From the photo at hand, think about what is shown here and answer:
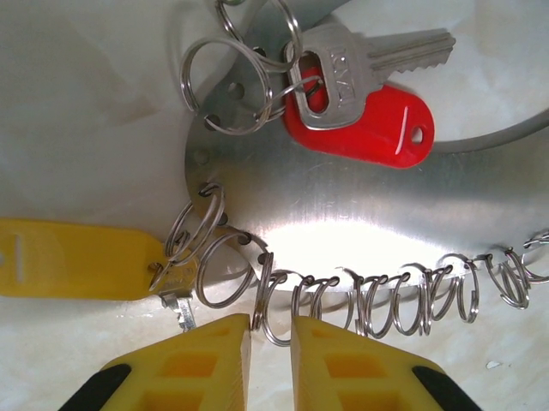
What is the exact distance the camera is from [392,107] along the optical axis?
95mm

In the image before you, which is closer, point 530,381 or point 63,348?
point 63,348

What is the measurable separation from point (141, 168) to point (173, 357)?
46 mm

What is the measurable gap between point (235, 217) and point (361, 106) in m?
0.046

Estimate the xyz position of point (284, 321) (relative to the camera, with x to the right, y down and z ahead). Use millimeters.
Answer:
(6, 40, 120)

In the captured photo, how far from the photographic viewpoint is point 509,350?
171 millimetres

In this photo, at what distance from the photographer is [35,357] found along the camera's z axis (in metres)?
0.097

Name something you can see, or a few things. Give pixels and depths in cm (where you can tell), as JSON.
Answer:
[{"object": "red-headed key", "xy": [369, 128], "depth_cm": 9.5}, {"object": "yellow-headed key", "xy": [77, 257], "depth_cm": 8.8}, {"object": "keyring", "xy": [364, 306]}]

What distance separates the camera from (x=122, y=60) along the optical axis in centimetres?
7.7

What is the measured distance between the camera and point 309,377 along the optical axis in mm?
62

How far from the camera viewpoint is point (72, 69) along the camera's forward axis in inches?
2.93

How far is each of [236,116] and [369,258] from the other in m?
0.068

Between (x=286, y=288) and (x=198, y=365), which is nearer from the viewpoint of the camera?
(x=198, y=365)

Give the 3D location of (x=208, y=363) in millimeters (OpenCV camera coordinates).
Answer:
(-13, 33, 72)

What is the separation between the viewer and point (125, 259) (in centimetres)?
9.2

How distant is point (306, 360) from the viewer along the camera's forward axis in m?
0.067

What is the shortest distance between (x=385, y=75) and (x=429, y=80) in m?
0.018

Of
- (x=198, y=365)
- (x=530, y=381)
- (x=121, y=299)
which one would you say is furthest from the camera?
(x=530, y=381)
